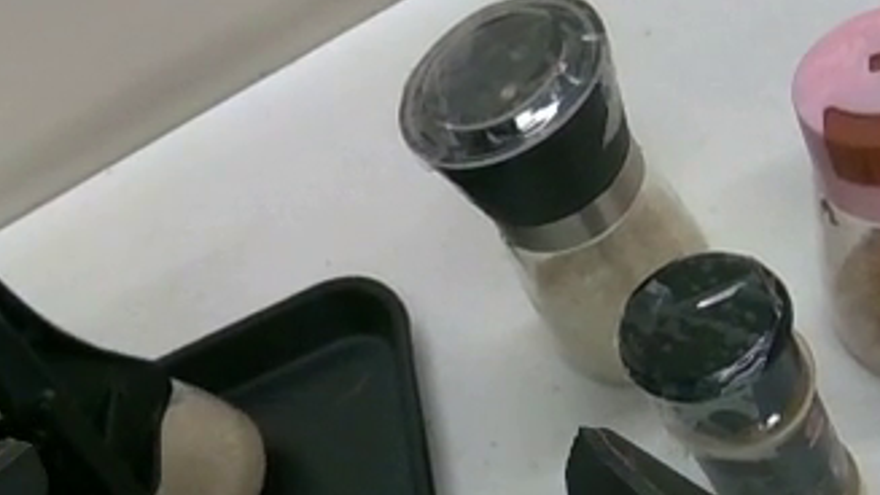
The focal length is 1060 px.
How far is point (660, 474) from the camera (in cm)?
12.1
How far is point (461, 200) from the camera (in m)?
0.47
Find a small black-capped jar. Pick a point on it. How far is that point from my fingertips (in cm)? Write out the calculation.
Where the fingertips would meet: pixel (302, 458), depth ≈ 14.9 cm
Small black-capped jar: pixel (714, 351), depth ≈ 24.4 cm
Ahead = object depth - fingertip depth = 24.4 - 14.9 = 9.5 cm
Right of the fingertips ≈ 9.2 cm
Down from the fingertips ≈ -1.2 cm
Straight-line distance = √(ahead² + right² + down²) = √(9.5² + 9.2² + (-1.2)²) = 13.3 cm
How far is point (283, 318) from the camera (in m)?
0.46
